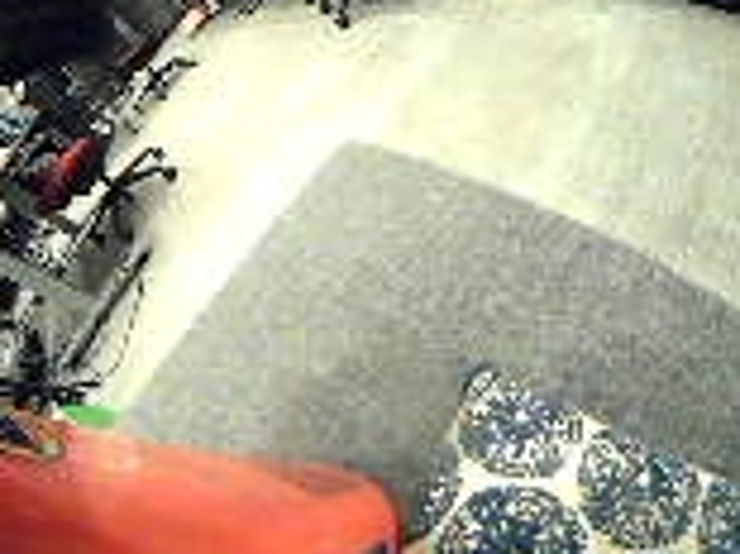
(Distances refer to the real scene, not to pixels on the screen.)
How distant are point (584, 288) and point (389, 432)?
10.0 cm

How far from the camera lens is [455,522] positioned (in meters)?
0.088

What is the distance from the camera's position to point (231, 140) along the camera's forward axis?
150.8 centimetres

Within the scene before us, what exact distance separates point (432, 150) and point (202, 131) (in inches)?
54.21

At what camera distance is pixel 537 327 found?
141mm

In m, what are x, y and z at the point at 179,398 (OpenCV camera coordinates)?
(-0.118, 0.078, 0.199)

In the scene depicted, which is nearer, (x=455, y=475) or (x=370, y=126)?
(x=455, y=475)

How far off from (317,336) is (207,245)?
1214 millimetres

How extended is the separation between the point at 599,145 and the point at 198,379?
917 mm

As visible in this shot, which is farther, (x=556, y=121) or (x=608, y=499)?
(x=556, y=121)

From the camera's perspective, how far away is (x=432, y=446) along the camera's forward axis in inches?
5.36

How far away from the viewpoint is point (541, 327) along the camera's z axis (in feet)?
0.460

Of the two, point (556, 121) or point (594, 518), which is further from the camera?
point (556, 121)

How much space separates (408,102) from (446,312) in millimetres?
1100

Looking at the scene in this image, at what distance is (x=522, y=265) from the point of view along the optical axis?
15.5 cm

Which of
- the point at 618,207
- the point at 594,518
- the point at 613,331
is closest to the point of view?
the point at 594,518

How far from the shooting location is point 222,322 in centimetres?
21.4

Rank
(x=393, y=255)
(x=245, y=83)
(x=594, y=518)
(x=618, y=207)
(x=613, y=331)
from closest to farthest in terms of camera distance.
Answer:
(x=594, y=518) → (x=613, y=331) → (x=393, y=255) → (x=618, y=207) → (x=245, y=83)

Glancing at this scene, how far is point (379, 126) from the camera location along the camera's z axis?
1.101 metres

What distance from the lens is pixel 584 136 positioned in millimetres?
770

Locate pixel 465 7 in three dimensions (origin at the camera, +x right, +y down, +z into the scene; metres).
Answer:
(0.419, -1.077, 1.225)

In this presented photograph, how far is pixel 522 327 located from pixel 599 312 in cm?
3.1

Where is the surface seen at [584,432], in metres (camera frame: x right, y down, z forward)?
(0.066, 0.047, 0.097)
